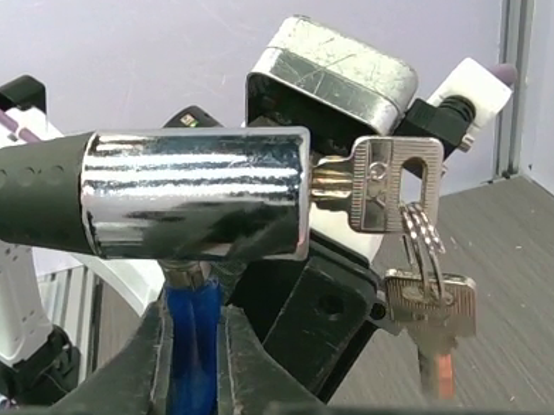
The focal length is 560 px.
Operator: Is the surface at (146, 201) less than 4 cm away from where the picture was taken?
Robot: Nope
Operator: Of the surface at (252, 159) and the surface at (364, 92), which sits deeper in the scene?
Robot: Of the two, the surface at (252, 159) and the surface at (364, 92), the farther is the surface at (364, 92).
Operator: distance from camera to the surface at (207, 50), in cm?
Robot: The surface at (207, 50) has a depth from the camera of 81.3 cm.
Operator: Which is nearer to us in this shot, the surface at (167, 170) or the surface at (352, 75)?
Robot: Between the surface at (167, 170) and the surface at (352, 75), the one that comes first in depth is the surface at (167, 170).
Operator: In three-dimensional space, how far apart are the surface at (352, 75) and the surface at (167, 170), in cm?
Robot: Measured point to point, the surface at (352, 75) and the surface at (167, 170) are 7.6 cm apart.
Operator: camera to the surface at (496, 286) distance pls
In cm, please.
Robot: The surface at (496, 286) sits 74.6 cm from the camera.
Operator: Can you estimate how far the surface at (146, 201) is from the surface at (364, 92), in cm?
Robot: Straight-line distance, the surface at (364, 92) to the surface at (146, 201): 7.9 cm.
